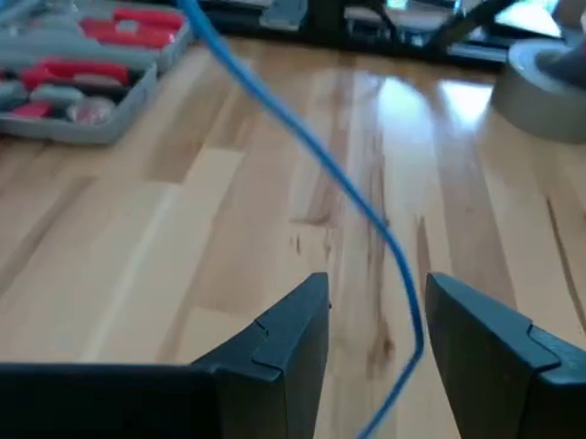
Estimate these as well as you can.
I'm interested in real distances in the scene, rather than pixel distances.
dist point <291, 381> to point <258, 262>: 0.22 m
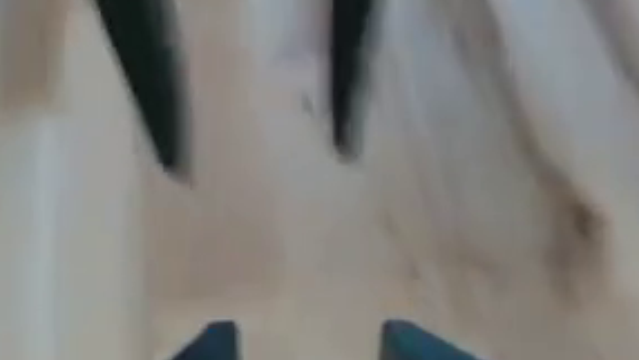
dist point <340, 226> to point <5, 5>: 0.22 m
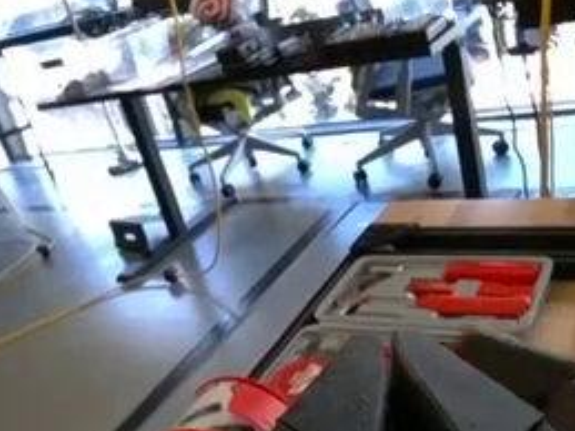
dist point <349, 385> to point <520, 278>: 0.63 m
